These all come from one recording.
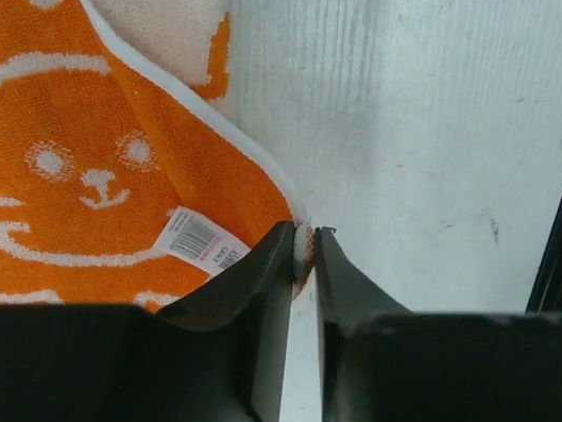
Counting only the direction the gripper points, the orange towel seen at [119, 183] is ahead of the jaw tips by 3 centimetres.
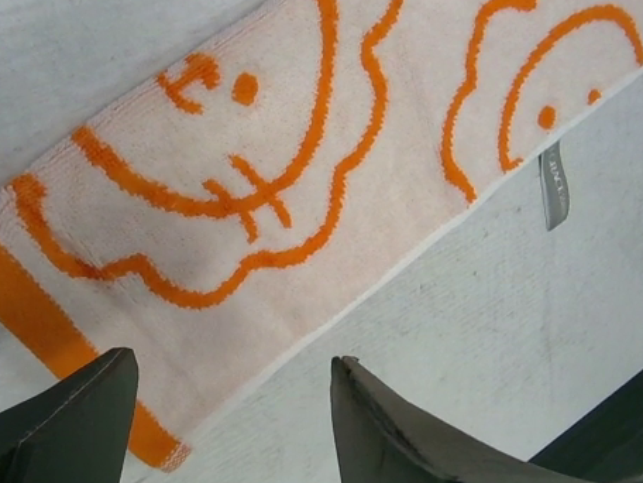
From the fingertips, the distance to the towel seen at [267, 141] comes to 9 centimetres.
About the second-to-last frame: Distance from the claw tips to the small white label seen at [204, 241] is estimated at 6 centimetres.
